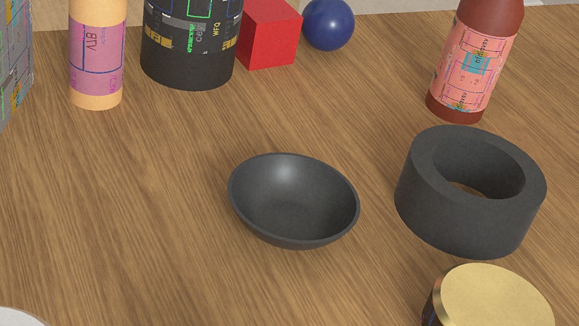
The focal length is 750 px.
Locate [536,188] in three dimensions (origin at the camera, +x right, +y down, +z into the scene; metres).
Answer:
(0.191, 0.020, 0.577)

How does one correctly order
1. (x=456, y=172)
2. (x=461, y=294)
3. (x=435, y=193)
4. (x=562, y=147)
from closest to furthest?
(x=461, y=294) → (x=435, y=193) → (x=456, y=172) → (x=562, y=147)

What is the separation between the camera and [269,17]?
705 millimetres

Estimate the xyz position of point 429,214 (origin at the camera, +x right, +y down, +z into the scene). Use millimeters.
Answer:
(106, 39, 565)

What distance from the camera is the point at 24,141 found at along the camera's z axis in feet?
1.91

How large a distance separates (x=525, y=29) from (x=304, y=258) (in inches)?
20.55

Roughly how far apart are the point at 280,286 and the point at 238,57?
0.959 ft

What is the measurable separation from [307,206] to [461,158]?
145 millimetres

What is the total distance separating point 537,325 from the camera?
483 mm

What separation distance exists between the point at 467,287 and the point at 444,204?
76 millimetres

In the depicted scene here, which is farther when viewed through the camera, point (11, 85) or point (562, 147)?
point (562, 147)

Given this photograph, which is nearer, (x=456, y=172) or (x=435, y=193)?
(x=435, y=193)

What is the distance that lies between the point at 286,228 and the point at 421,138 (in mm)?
137

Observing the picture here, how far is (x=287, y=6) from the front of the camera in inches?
28.69

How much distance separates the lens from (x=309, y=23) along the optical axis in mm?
748

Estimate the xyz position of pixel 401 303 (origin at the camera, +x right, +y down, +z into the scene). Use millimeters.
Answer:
(79, 98, 523)

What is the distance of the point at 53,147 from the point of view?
1.913 feet

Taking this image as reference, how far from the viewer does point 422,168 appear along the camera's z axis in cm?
57.0

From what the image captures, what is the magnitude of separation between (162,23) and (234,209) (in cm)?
20.5

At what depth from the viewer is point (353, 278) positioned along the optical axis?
0.53 meters

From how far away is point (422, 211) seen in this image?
0.57 m

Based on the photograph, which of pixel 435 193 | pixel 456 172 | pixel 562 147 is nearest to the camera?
pixel 435 193

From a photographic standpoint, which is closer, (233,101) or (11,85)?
(11,85)
